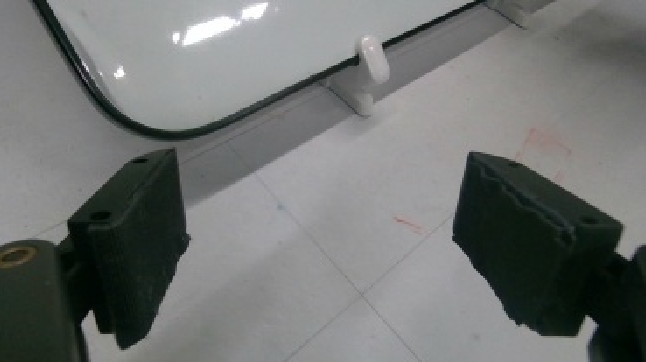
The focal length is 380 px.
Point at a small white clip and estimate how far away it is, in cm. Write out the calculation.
Location: (351, 83)
Edges: (345, 102), (384, 53)
Size in the image = √((384 - 345)² + (102 - 53)²) = 63 px
True size ≈ 3.2 cm
Depth = focal length × true size / size in the image = 380 × 3.2 / 63 = 19.3 cm
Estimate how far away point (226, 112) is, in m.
0.146
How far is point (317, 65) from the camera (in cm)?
16.6
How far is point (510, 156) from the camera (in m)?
0.206
